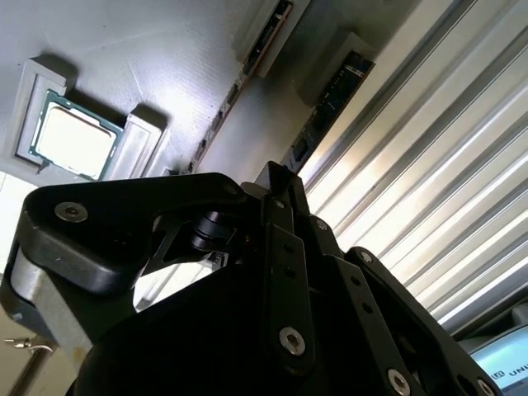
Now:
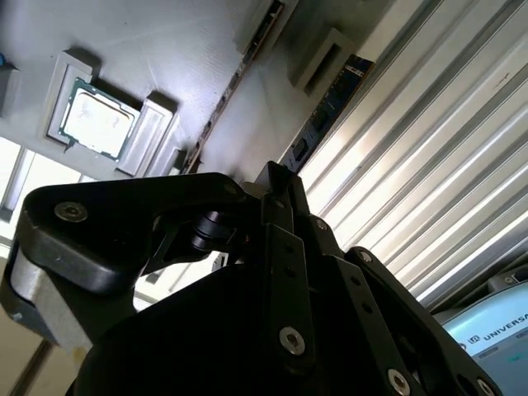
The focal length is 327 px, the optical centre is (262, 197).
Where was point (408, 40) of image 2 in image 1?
[434, 47]
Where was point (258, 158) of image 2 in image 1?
hidden
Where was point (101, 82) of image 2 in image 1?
[78, 94]
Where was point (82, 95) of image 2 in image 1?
[54, 110]
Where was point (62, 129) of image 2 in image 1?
[33, 148]
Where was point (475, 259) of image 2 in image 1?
[498, 285]
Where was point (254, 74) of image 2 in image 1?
[256, 86]
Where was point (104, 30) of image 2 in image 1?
[80, 34]
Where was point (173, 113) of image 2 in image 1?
[162, 129]
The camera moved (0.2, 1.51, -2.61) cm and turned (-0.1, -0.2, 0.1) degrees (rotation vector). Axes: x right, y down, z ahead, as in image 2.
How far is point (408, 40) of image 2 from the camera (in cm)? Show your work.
Match in image 1: (434, 47)
Lens distortion: small
With the camera's turn undone = (434, 47) rotated by (0.1, 0.2, -0.1) degrees = (435, 46)
Shift in x = 435 - 408 = 27 px
Pixels from centre = 435 - 262 = 173 px
Depth = (focal length * move right - pixels from centre * move ahead) / shift = (327 * 0.2 - 173 * (-2.61)) / 27 = (65.4 - (-451.53)) / 27 = 516.93 / 27 = 19.1 cm
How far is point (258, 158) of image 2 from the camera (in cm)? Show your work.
Match in image 1: hidden, so can't triangulate
Estimated depth: about 21.9 cm
